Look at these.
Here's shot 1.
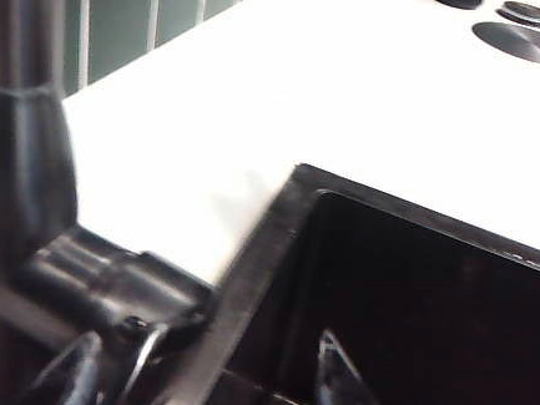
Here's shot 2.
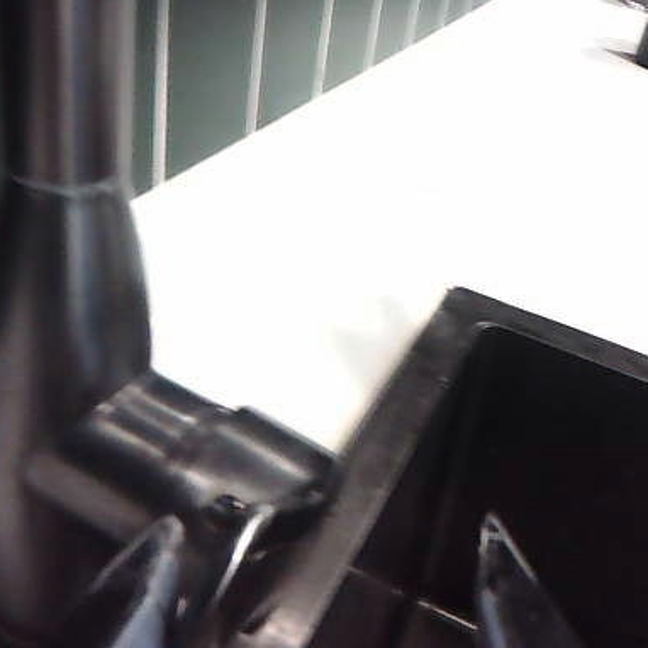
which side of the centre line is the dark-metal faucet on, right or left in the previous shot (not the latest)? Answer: Left.
